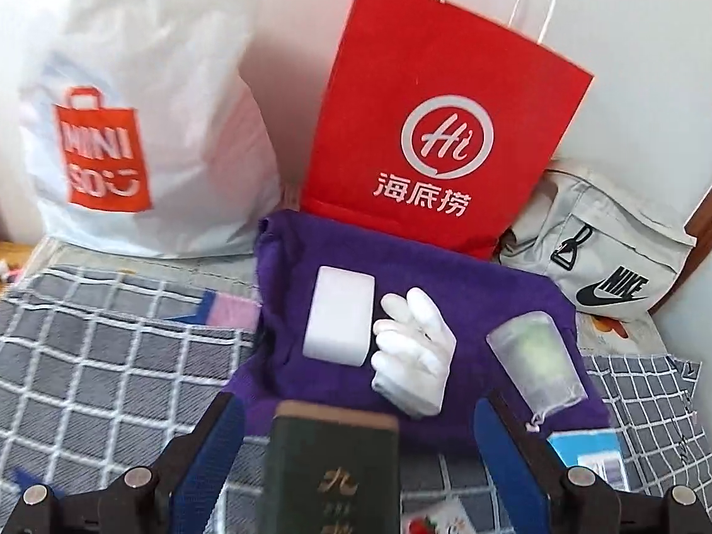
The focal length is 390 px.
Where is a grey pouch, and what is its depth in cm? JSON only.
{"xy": [600, 251], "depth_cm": 41.3}
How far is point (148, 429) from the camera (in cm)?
23.7
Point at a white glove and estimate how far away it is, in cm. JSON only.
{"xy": [414, 346], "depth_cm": 29.7}
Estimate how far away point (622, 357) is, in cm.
45.3
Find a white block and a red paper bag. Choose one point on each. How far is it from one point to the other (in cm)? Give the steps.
White block: pixel (339, 314), depth ≈ 31.1 cm
Red paper bag: pixel (443, 113), depth ≈ 30.1 cm
Difference in the image plane ≈ 19.4 cm
Depth difference = 31.1 - 30.1 = 1.0 cm
Straight-line distance = sqrt(difference in the image plane^2 + depth difference^2) = sqrt(19.4^2 + 1.0^2) = 19.4 cm
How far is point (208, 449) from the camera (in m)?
0.09
